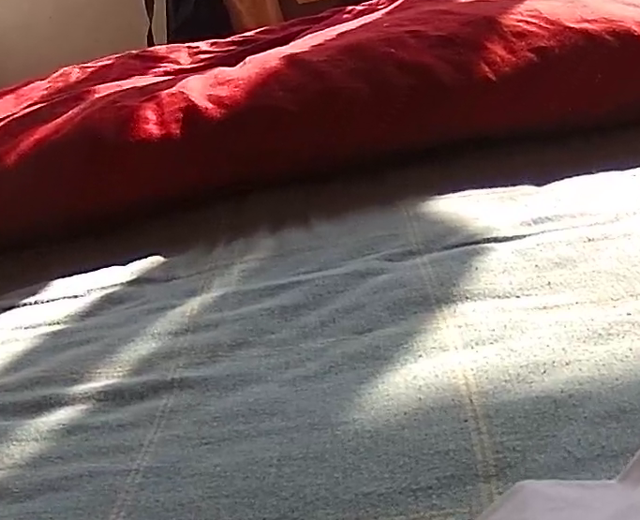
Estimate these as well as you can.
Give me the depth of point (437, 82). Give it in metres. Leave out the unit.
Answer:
0.643
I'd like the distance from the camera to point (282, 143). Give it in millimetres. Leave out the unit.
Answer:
650
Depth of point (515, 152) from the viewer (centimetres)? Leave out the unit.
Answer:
63.9
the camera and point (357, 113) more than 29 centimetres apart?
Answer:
yep
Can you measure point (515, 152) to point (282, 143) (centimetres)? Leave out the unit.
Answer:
21.7
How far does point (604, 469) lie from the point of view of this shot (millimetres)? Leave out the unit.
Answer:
250
